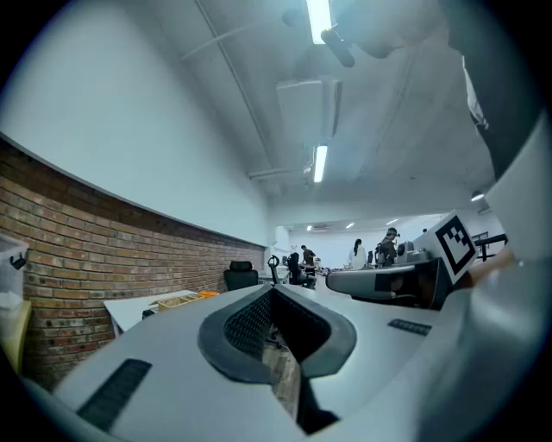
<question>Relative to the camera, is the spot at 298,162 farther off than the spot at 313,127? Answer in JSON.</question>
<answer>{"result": true}</answer>
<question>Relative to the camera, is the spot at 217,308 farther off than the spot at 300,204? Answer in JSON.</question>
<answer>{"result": false}</answer>
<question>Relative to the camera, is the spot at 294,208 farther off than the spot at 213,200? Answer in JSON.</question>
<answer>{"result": true}</answer>
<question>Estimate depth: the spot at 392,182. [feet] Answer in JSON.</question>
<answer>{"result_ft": 10.4}</answer>
